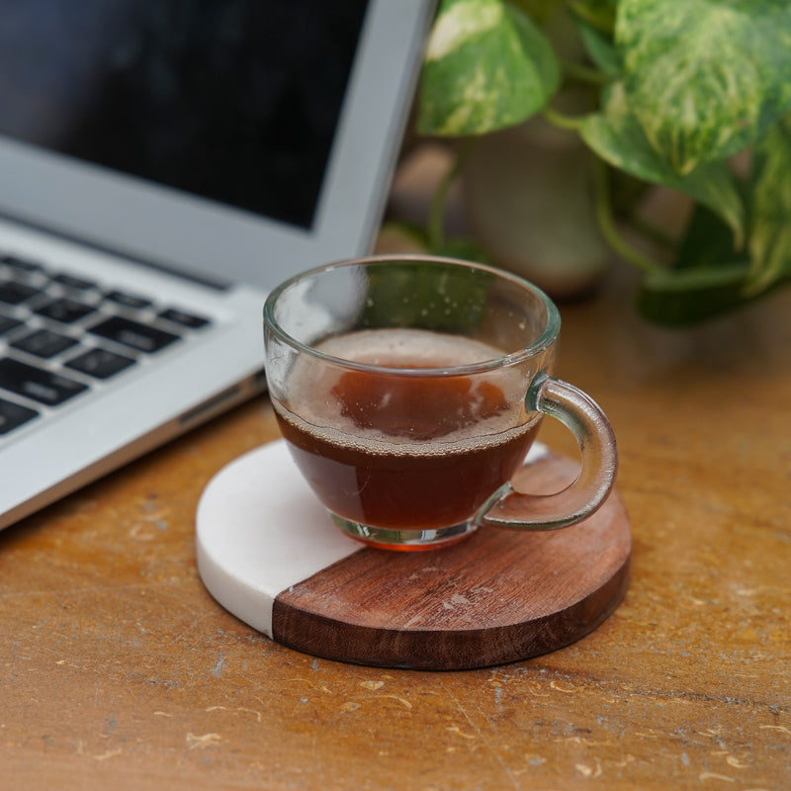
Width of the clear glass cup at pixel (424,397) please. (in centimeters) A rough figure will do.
The estimated width of the clear glass cup at pixel (424,397) is 7 cm.

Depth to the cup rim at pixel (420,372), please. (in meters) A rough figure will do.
From the viewpoint of this photo, the cup rim at pixel (420,372) is 0.35 m away.

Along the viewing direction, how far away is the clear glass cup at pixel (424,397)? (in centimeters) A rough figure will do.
Relative to the camera, the clear glass cup at pixel (424,397) sits at a depth of 36 cm.

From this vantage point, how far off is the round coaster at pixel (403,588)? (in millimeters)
The round coaster at pixel (403,588) sits 372 mm from the camera.

